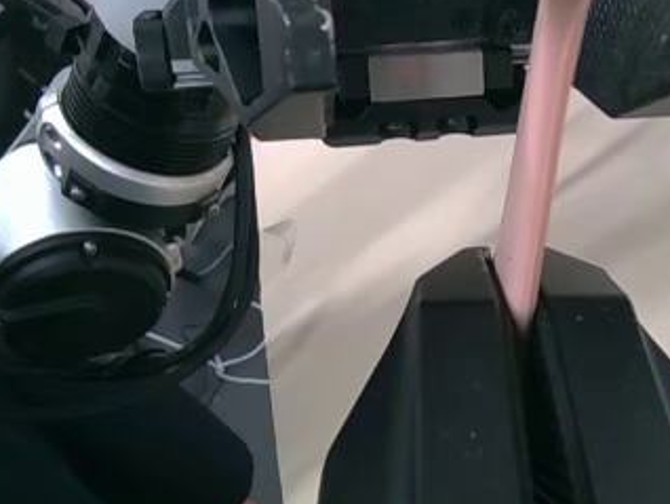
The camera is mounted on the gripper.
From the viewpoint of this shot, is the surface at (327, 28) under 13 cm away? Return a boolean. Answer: True
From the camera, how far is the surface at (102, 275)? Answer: 30 cm
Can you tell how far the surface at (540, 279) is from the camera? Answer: 8 cm
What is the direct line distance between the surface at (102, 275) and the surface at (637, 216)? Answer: 18 cm
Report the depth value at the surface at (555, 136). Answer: 7 cm
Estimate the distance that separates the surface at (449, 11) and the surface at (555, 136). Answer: 7 cm
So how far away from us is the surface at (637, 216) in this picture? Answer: 26 cm
